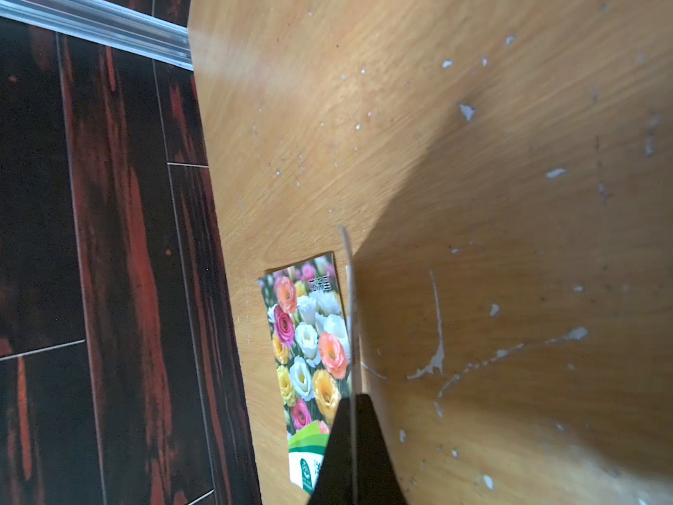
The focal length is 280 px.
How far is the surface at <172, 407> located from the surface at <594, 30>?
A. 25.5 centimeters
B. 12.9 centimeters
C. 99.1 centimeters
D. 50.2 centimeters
D. 50.2 centimeters
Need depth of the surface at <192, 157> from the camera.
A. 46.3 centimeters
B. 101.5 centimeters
A. 46.3 centimeters
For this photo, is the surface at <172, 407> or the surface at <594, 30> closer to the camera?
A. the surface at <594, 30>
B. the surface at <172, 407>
A. the surface at <594, 30>
